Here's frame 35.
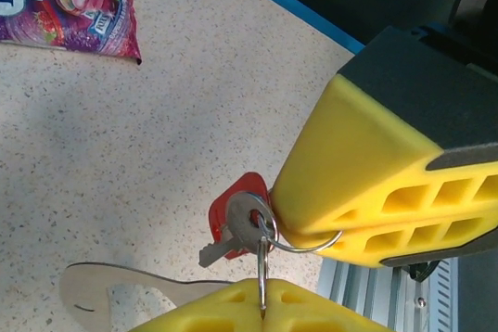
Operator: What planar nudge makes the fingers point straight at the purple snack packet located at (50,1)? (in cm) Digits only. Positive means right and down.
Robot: [-21.2, -5.9]
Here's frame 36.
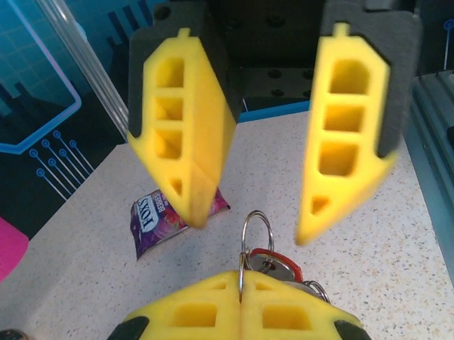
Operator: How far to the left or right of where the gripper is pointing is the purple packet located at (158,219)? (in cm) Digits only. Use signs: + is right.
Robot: -13.1
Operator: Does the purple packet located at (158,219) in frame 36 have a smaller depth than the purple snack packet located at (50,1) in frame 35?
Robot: no
